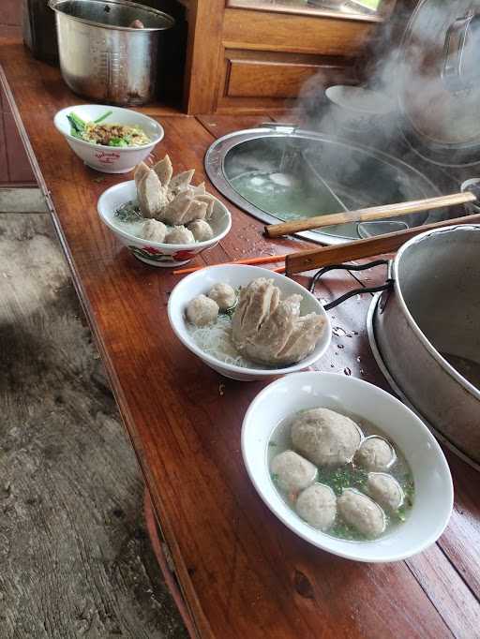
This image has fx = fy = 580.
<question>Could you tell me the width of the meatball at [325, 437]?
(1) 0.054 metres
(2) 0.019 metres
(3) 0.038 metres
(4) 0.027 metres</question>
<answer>(1)</answer>
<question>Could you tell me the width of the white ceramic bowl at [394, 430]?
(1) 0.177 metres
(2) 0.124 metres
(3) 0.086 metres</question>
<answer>(1)</answer>
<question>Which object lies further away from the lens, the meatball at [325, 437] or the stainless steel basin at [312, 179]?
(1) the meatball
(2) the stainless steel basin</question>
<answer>(2)</answer>
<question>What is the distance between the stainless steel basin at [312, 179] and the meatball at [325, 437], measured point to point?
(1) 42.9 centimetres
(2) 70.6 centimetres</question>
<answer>(2)</answer>
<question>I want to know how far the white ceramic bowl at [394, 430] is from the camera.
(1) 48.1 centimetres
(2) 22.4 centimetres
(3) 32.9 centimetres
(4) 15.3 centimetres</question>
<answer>(1)</answer>
